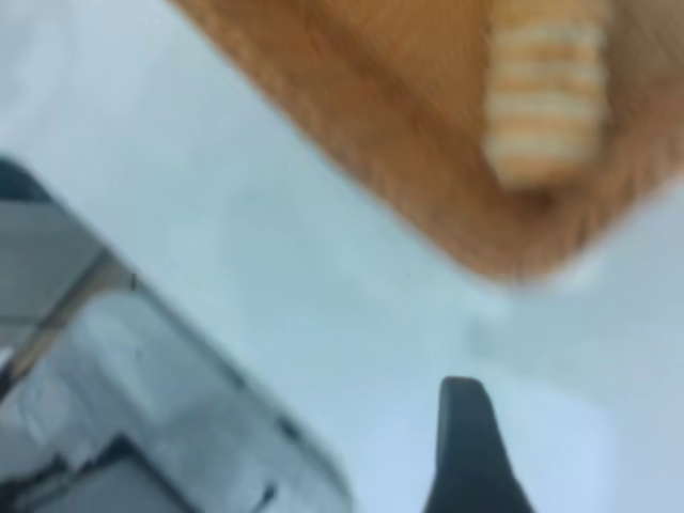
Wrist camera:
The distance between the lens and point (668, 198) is 0.363 m.
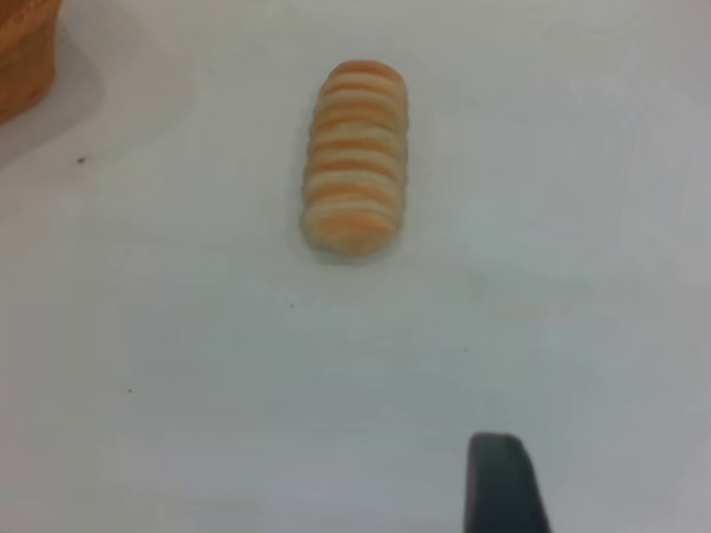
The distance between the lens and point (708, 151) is 0.570 m.
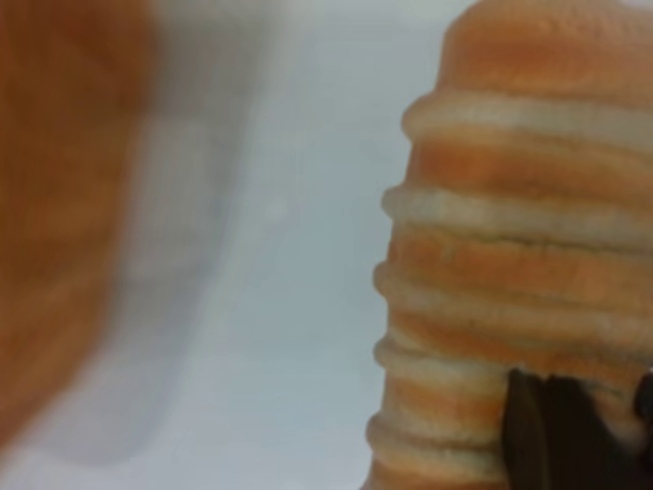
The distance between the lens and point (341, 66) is 0.199 m.
